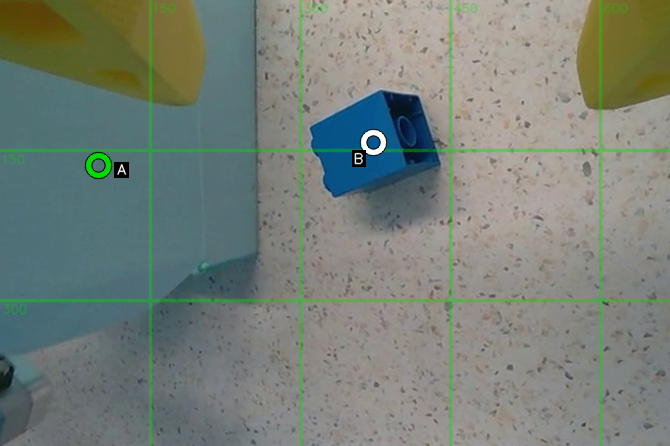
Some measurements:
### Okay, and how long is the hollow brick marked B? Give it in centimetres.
4.8 centimeters

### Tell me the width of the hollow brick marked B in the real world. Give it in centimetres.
3.4 centimeters

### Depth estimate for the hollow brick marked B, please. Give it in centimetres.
21.0 centimeters

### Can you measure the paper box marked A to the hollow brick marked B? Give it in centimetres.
10.7 centimeters

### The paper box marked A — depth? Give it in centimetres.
20.4 centimeters

